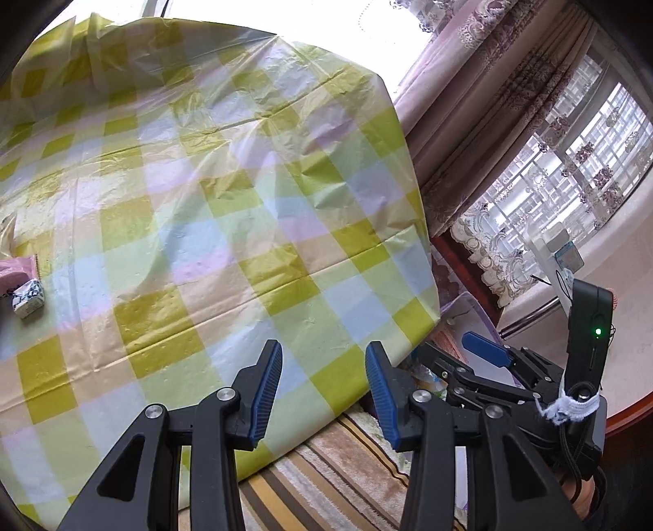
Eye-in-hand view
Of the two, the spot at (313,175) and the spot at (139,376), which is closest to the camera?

The spot at (139,376)

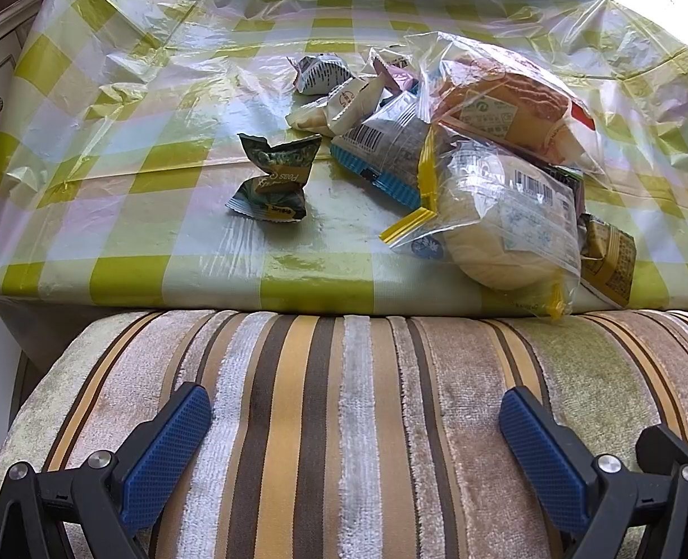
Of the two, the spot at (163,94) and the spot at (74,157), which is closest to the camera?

The spot at (74,157)

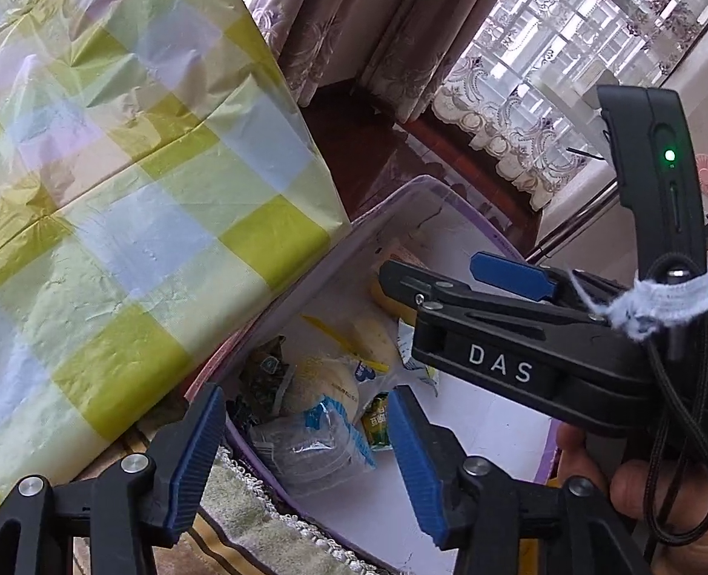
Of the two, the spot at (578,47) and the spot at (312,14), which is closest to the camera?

The spot at (312,14)

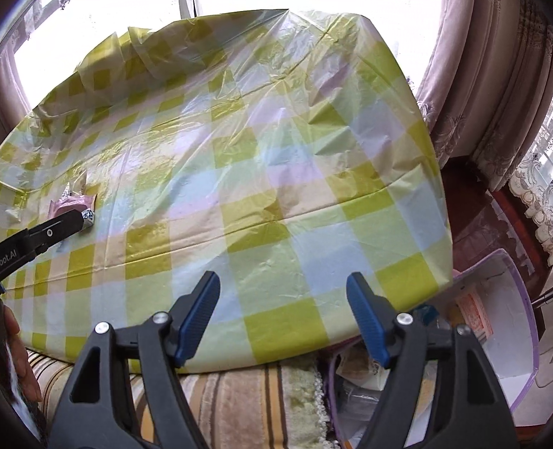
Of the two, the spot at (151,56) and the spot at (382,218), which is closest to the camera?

The spot at (382,218)

